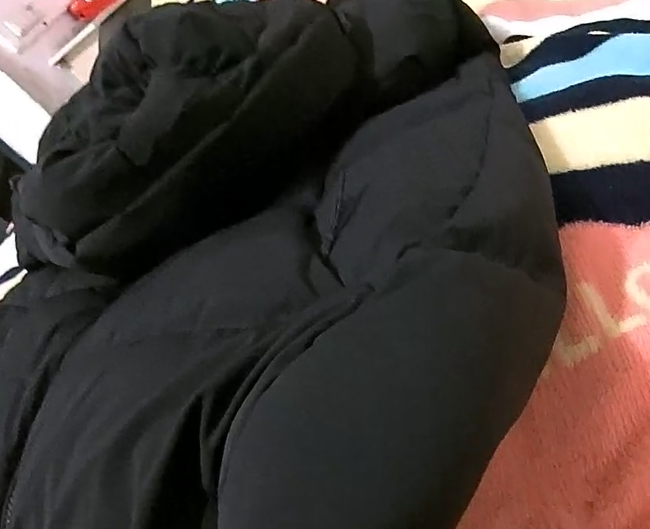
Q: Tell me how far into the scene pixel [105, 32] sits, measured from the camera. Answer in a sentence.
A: The range from the camera to pixel [105, 32] is 139.3 cm.
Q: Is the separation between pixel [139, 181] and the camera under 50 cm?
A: Yes.
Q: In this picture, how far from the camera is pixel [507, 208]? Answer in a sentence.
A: The distance from the camera to pixel [507, 208] is 15.5 cm.
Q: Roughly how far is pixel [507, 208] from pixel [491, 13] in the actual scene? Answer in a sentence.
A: Pixel [507, 208] and pixel [491, 13] sit about 31.9 cm from each other.
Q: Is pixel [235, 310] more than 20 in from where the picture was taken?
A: No.
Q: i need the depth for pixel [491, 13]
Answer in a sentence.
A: Pixel [491, 13] sits 37.9 cm from the camera.
